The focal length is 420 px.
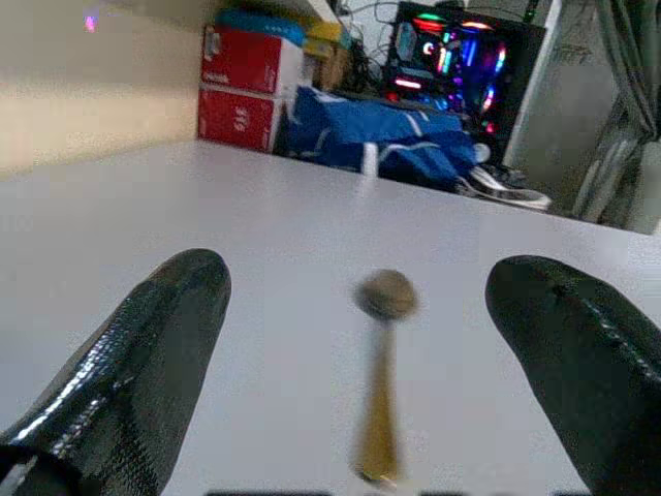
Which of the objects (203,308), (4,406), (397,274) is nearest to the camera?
(203,308)

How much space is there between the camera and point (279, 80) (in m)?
0.817

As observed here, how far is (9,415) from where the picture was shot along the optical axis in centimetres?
17.1

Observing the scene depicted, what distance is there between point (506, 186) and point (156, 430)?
3.060ft

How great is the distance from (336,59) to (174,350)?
117.3 cm

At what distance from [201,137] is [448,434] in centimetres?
80.2

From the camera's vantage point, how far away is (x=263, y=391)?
8.20 inches

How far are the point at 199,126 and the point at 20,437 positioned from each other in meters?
0.879

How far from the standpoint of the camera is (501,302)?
3.92 inches

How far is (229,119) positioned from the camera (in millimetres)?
847

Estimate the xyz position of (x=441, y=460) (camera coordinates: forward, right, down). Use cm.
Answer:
(18.7, 5.1, 9.8)

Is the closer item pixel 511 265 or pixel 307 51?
pixel 511 265

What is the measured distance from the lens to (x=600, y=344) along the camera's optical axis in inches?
2.66

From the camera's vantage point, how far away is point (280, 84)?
2.708 ft

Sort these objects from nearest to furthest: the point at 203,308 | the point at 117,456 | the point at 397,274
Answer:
the point at 117,456, the point at 203,308, the point at 397,274

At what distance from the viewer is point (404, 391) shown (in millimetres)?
226

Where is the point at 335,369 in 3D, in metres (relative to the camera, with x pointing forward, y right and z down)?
(0.233, 0.003, 0.070)

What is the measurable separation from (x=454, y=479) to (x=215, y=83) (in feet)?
2.720

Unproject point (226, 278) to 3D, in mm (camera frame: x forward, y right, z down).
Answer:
(101, -25, 8)

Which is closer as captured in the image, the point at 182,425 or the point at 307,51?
the point at 182,425

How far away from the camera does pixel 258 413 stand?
194mm

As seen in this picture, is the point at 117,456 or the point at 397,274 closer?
the point at 117,456

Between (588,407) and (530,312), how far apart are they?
21mm
